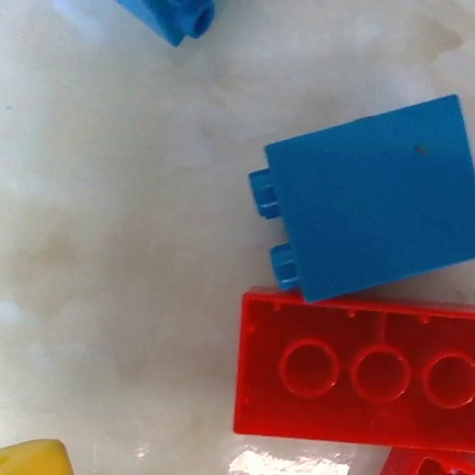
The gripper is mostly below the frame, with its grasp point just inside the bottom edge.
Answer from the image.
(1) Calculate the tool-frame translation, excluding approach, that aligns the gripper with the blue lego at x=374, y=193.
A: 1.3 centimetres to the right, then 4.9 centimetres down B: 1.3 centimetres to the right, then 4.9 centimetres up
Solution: B
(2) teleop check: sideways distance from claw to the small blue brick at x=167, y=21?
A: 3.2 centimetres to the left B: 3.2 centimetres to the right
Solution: A
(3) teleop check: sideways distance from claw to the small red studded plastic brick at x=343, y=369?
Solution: 0.8 centimetres to the right
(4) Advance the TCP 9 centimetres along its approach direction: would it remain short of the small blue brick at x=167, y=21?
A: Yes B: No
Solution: B
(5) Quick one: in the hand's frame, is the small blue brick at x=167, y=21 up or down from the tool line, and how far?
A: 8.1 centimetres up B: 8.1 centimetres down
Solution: A
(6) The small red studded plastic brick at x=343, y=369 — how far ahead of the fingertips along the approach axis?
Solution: 2.0 centimetres
